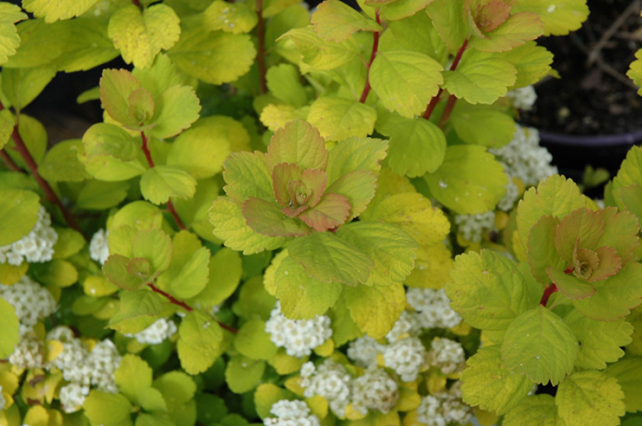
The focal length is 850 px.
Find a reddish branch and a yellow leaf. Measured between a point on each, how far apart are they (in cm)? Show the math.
Reddish branch: at (152, 166), depth ~ 35.2 cm
Yellow leaf: at (143, 33), depth ~ 33.8 cm
Offset across the image ~ 5.2 cm
Depth offset = 35.2 - 33.8 = 1.4 cm
Total distance = sqrt(offset across the image**2 + depth offset**2) = sqrt(5.2**2 + 1.4**2) = 5.4 cm
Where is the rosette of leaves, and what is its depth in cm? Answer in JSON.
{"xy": [317, 225], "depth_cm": 28.5}
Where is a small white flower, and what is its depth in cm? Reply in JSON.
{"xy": [297, 333], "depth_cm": 35.8}
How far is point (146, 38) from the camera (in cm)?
33.7
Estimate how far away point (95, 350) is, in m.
0.371
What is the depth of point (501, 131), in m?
0.367
